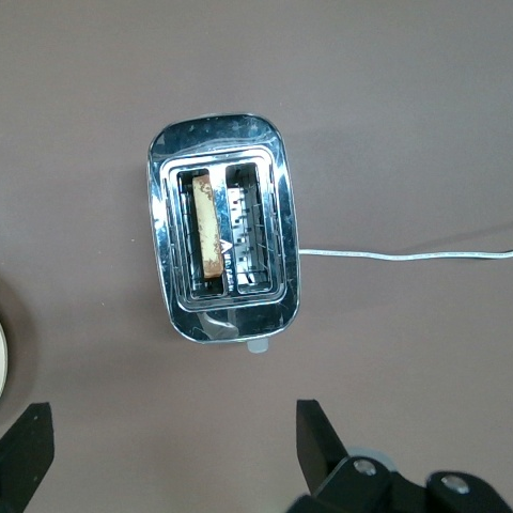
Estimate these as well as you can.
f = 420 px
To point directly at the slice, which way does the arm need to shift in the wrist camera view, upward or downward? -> up
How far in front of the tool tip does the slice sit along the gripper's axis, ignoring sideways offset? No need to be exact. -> approx. 29 centimeters
